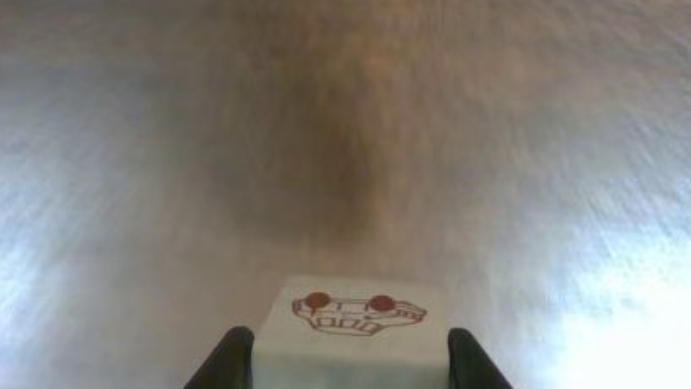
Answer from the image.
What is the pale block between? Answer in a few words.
Two dark gripper fingers
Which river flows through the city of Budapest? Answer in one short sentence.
The Danube flows through Budapest.
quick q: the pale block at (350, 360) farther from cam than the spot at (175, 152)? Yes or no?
No
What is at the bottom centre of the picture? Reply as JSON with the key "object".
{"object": "pale block with an upside-down car drawing"}
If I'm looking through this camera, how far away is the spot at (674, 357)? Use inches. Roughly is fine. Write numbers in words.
Five inches
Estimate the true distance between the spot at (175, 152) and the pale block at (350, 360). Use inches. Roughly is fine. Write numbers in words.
Three inches
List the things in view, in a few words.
Pale block with a car drawing, black gripper fingers, brown surface
